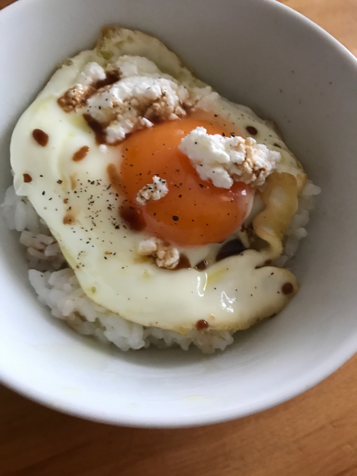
> Report the point-to-point distance between the orange egg yolk located at <183, 185> and the surface at <217, 317>. Answer in millimetres. No need to be exact. Don't use digits.
Forty-two millimetres.
> Say the depth of the orange egg yolk. Answer in millimetres. No need to be exact. Don't use digits.
One hundred sixty-one millimetres.
> Along the viewing direction, how far away is the egg white in millimetres? No need to be exact. Don't use digits.
One hundred sixty-two millimetres.
> What's the depth of the surface at <281, 68> in this frame in millimetres? No need to be exact. Don't use digits.
One hundred sixty-nine millimetres.
> For the log: distance between the crumbled cottage cheese located at <129, 96> and the fried egg located at <120, 158> in millimetres? No need to be exact. Don't use digits.
Twenty-one millimetres.
> Could you estimate how far the fried egg is from the camera in millimetres? No need to be exact. Don't use digits.
One hundred sixty-four millimetres.
> Let me know the depth of the crumbled cottage cheese located at <129, 96>. Answer in millimetres. No need to be exact. Don't use digits.
One hundred sixty-six millimetres.
> Say the depth of the surface at <217, 317>. Answer in millimetres. No need to be exact. Don't use digits.
One hundred fifty-eight millimetres.
